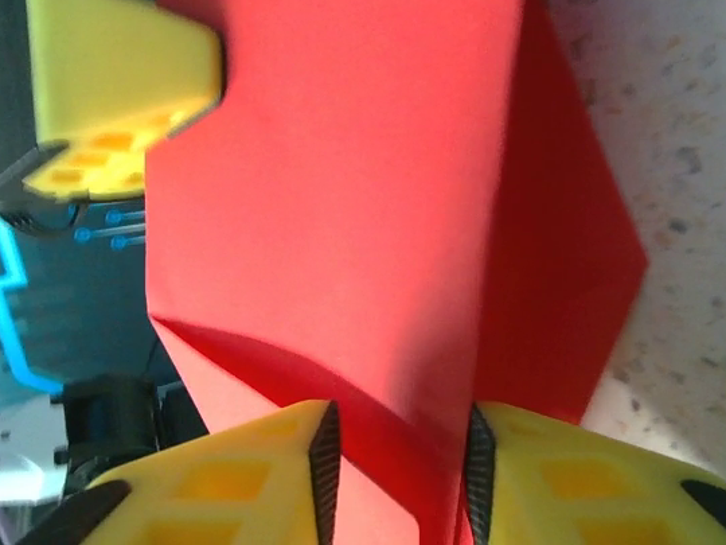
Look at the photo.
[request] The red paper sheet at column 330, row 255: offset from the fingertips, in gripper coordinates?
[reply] left by 0.014 m, then up by 0.020 m, then forward by 0.025 m
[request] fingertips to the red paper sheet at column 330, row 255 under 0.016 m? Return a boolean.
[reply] false
